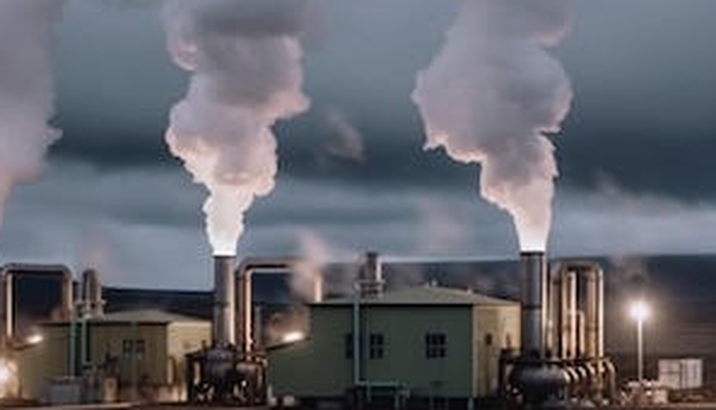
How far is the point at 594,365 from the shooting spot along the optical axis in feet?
260

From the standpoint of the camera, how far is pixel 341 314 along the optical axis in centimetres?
7743

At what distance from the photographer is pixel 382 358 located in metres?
76.7

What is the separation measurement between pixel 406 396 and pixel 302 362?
5.27m

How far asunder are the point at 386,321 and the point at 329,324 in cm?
283

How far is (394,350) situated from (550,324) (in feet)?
23.0

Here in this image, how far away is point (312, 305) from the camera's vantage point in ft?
256

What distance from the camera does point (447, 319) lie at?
74.9m

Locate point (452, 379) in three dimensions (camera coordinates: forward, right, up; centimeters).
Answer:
(7538, 402, -747)

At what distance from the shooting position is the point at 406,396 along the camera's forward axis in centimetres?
7611

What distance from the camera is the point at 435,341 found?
248 feet

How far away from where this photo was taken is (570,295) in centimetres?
7850

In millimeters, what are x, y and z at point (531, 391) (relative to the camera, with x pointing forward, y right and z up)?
(73961, 7288, -7843)

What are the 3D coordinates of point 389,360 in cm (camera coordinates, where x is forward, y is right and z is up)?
(7657, 136, -675)

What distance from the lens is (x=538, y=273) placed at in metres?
75.0
